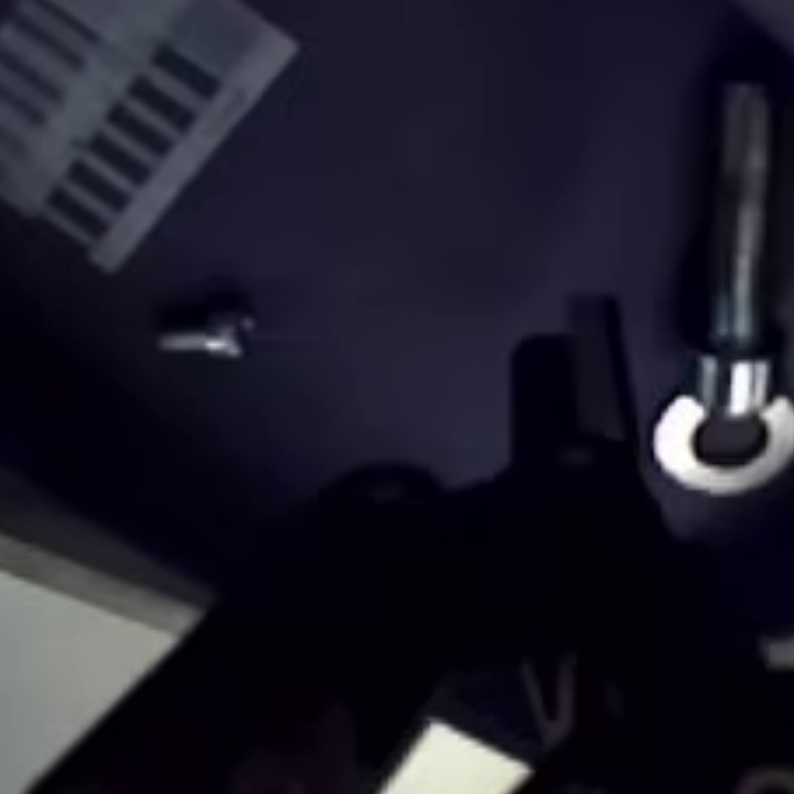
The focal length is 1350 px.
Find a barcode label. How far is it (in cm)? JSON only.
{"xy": [131, 64], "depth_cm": 18.4}
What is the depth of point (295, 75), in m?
0.185
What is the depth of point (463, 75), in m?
0.184
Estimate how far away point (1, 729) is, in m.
0.257
